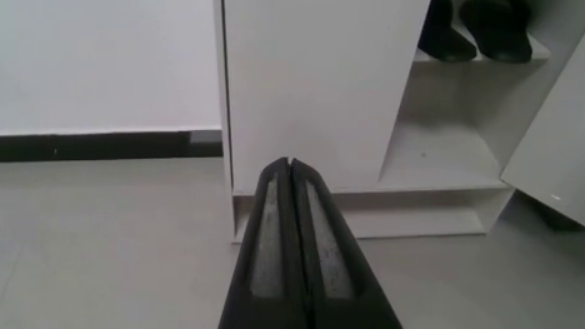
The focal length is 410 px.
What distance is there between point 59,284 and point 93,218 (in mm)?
159

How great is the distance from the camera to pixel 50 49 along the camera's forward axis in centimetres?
78.2

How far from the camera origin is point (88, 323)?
2.193ft

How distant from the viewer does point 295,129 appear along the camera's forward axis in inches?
24.70

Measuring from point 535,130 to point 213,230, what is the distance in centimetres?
60.6

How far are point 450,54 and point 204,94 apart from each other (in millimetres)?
493

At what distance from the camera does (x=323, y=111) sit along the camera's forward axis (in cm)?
61.4

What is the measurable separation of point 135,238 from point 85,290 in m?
0.138

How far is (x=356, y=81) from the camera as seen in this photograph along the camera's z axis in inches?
23.34

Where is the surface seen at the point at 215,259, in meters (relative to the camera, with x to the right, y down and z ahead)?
(-0.152, 0.187, 0.787)

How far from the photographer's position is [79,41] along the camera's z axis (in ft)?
2.565

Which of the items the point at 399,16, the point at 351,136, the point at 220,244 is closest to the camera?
the point at 399,16

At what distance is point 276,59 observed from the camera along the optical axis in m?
0.545

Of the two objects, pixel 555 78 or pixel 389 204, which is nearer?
pixel 555 78

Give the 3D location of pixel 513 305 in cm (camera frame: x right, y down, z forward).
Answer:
(40.7, 26.3, 78.0)

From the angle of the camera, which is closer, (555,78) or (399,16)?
(399,16)

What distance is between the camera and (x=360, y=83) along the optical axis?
594 millimetres

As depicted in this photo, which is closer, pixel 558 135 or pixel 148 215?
pixel 558 135

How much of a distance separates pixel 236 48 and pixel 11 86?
1.958 ft

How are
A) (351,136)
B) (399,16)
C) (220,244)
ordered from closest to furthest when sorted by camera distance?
(399,16) → (351,136) → (220,244)

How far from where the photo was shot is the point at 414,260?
2.732 ft

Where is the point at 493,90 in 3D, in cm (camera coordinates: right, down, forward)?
(38.7, -14.2, 84.2)

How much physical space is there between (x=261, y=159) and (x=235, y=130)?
7.0cm
